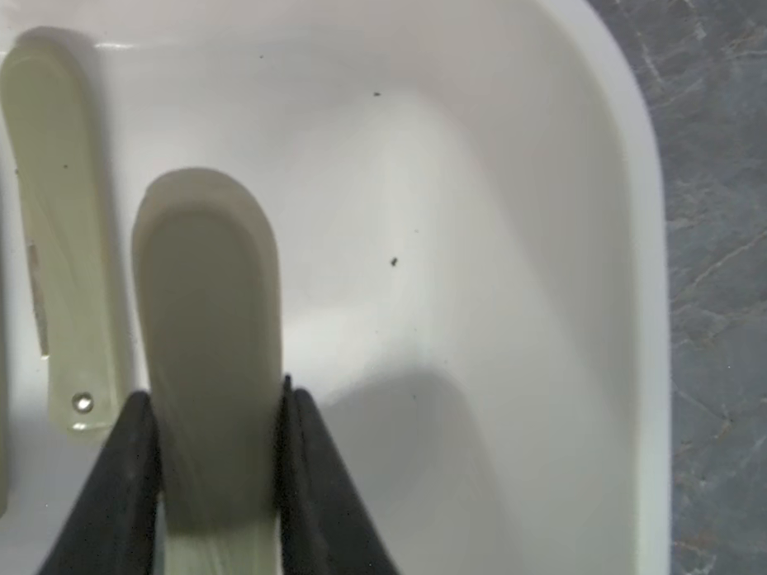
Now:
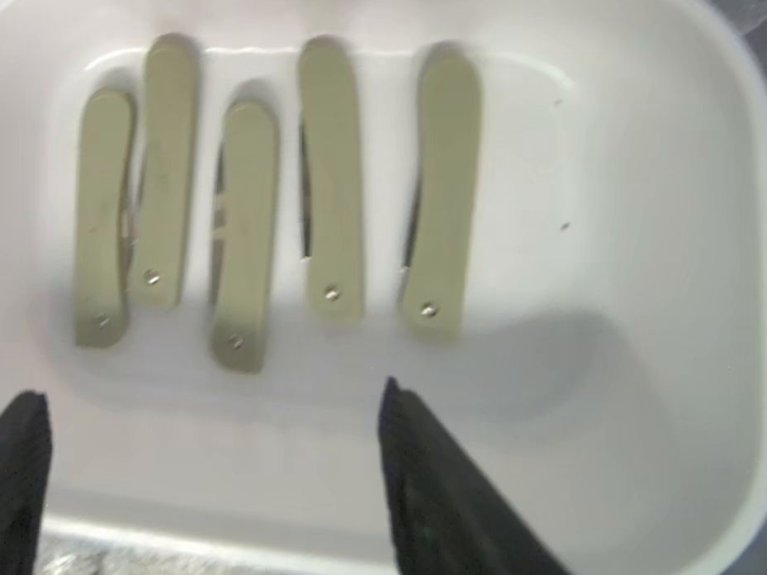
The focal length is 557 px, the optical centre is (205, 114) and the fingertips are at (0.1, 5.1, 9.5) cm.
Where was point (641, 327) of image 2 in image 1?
[487, 386]
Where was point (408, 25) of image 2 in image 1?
[162, 4]
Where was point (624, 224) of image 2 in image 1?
[466, 253]
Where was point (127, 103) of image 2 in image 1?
out of view
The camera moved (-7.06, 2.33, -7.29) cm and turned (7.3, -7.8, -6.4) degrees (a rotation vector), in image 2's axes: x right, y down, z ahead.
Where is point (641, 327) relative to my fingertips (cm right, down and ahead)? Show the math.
Match in image 1: (487, 386)
Lens distortion: small
Corrected for the turn = (487, 386) rotated by (-7.3, 7.8, 6.4) degrees = (576, 550)
Shift in y = 550 - 327 = 223 px
Pixels from centre = 550 - 114 = 436 px
Depth = (focal length * move down - pixels from centre * move ahead) / shift = (557 * 2.33 - 436 * (-7.29)) / 223 = (1297.81 - (-3178.44)) / 223 = 4476.25 / 223 = 20.1 cm
Right of the camera ≈ 15.8 cm
Down from the camera ≈ 7.2 cm
Offset = (right, down, depth) - fingertips = (15.8, 7.2, 20.1) - (0.1, 5.1, 9.5) = (15.7, 2.1, 10.6) cm
If I closed now, would that point be between the fingertips? no
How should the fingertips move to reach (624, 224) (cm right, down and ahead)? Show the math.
Match in image 1: (466, 253)
Lens distortion: small
Corrected for the turn = (466, 253) rotated by (-7.3, 7.8, 6.4) degrees = (557, 383)
Shift in y = 383 - 224 = 159 px
Pixels from centre = 383 - 114 = 269 px
Depth = (focal length * move down - pixels from centre * move ahead) / shift = (557 * 2.33 - 269 * (-7.29)) / 159 = (1297.81 - (-1961.01)) / 159 = 3258.82 / 159 = 20.5 cm
Right of the camera ≈ 15.5 cm
Down from the camera ≈ 3.8 cm
Offset = (right, down, depth) - fingertips = (15.5, 3.8, 20.5) - (0.1, 5.1, 9.5) = (15.4, -1.3, 11.0) cm
If I closed now, would that point be between the fingertips? no
